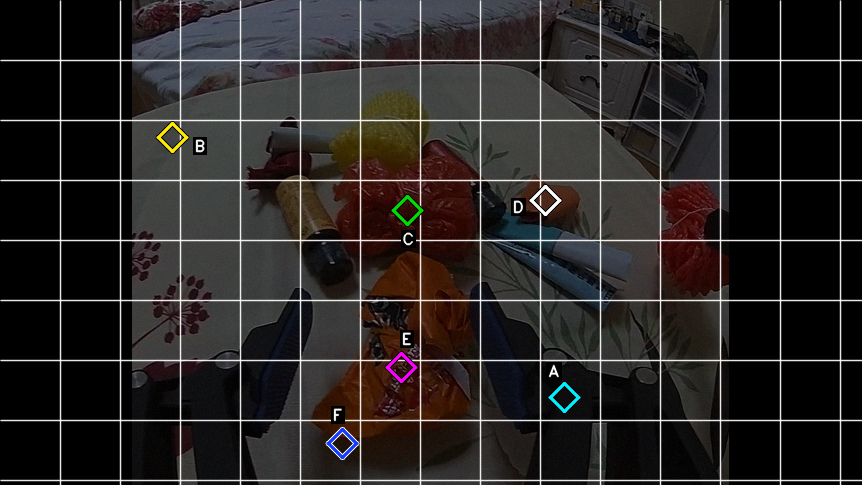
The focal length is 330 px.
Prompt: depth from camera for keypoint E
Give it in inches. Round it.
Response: approximately 4 in

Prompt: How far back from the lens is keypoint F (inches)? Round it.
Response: approximately 5 in

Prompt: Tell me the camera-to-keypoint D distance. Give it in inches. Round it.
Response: approximately 8 in

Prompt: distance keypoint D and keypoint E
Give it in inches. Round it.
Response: approximately 6 in

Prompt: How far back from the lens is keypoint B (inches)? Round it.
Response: approximately 10 in

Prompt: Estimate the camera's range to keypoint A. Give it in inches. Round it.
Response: approximately 3 in

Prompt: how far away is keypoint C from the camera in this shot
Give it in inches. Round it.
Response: approximately 6 in

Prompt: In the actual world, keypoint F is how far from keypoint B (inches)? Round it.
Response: approximately 12 in

